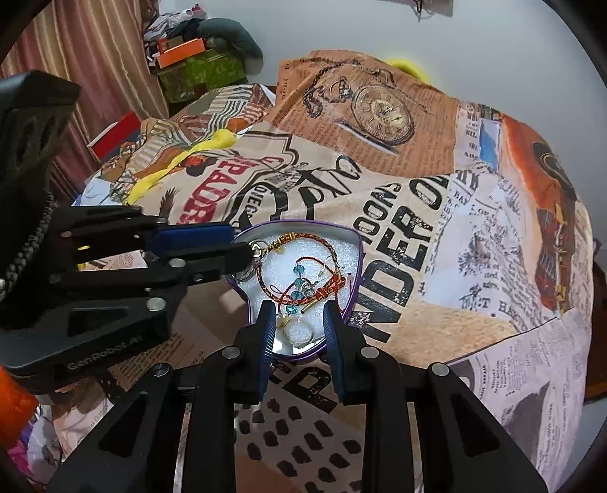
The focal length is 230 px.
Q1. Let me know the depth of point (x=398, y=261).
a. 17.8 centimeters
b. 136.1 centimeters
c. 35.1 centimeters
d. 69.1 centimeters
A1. a.

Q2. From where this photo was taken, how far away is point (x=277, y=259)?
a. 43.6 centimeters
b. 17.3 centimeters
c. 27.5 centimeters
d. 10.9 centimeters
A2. b.

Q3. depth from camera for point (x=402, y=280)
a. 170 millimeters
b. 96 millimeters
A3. a.

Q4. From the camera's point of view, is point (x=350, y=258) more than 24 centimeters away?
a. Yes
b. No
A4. b.

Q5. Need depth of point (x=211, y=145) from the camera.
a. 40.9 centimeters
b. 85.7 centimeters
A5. a.

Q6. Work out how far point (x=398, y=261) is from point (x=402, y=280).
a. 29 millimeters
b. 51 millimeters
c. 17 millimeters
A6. c.

